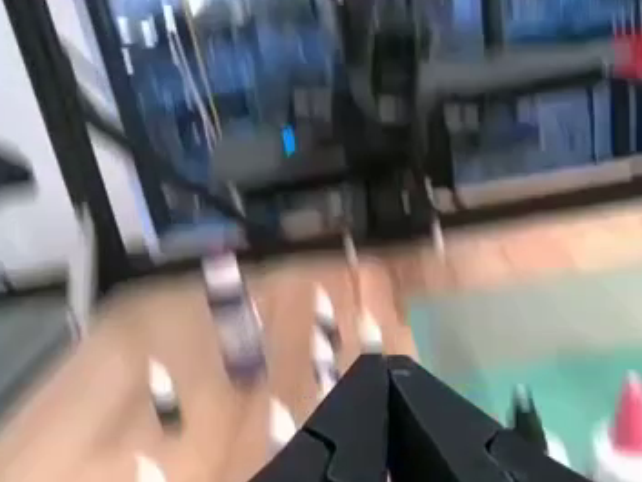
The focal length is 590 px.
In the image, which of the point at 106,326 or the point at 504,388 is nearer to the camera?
the point at 504,388

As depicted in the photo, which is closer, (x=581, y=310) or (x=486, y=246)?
(x=581, y=310)

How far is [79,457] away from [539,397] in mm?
327

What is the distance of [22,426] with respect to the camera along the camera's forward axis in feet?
1.566

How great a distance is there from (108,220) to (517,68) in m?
0.776

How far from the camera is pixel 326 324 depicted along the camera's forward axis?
0.515 m

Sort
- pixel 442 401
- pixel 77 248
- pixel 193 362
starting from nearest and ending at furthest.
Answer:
pixel 442 401, pixel 193 362, pixel 77 248

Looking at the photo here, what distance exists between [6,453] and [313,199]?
60.4 cm

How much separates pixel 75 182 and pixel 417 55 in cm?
43.0

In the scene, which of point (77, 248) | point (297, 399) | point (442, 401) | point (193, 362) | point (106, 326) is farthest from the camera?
point (77, 248)

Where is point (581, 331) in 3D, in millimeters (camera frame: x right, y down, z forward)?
(189, 66, 423)

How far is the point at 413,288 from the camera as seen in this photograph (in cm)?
59.2

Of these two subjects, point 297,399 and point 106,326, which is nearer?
point 297,399

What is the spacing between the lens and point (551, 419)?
364 mm

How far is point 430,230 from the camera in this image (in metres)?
0.723

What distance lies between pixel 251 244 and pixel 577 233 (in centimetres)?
38.8

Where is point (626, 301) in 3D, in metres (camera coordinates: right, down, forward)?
(0.217, 0.043, 0.412)

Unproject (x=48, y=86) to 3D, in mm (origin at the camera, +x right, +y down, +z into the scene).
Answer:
(-306, -173, 680)

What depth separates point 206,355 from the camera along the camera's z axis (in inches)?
21.15

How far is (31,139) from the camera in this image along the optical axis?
1.924 metres

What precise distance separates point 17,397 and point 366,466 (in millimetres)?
555

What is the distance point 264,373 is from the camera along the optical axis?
0.484m

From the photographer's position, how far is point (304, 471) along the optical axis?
0.062 meters
